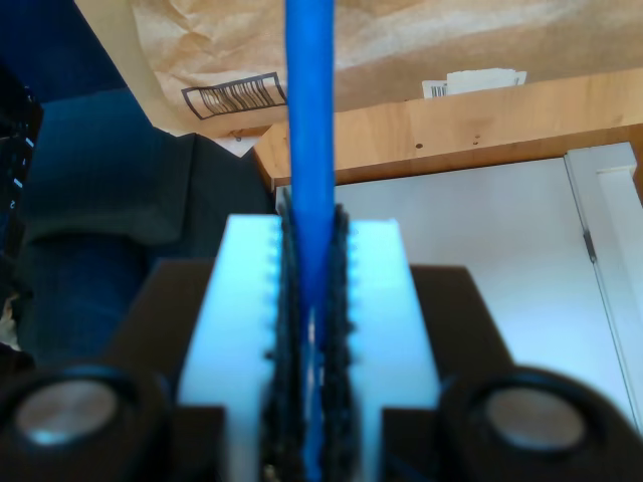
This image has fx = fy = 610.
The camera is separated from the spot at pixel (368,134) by 63.0cm.
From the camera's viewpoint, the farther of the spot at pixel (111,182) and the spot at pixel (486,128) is the spot at pixel (111,182).
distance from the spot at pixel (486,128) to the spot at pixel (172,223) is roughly 61.5cm
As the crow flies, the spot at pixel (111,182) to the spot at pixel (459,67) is 73.9cm.
